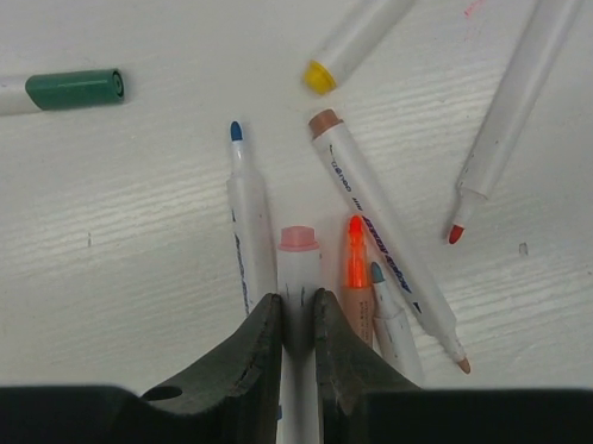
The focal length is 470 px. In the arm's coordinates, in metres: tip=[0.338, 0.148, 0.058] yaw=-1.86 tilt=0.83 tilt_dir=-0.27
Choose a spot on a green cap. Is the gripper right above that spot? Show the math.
Green cap: pixel (75, 88)
Going straight down, the gripper lands at: (300, 303)
Offset right in the picture ≈ -0.079 m
Offset up in the picture ≈ 0.072 m
Picture right, in the arm's axes = (cos(yaw), sin(yaw)) = (cos(-1.86), sin(-1.86)) = (-0.285, -0.958)
Picture up, in the arm's axes = (-sin(yaw), cos(yaw)) = (0.958, -0.285)
Move = offset right * picture right + offset up * picture up = -0.079 * (-0.285, -0.958) + 0.072 * (0.958, -0.285) = (0.091, 0.055) m
Goal = tip + move = (0.338, 0.148) + (0.091, 0.055) = (0.429, 0.203) m
Distance to move = sqrt(0.091^2 + 0.055^2) = 0.106 m
Lined up (within 0.02 m)? 0.106 >= 0.02, so no
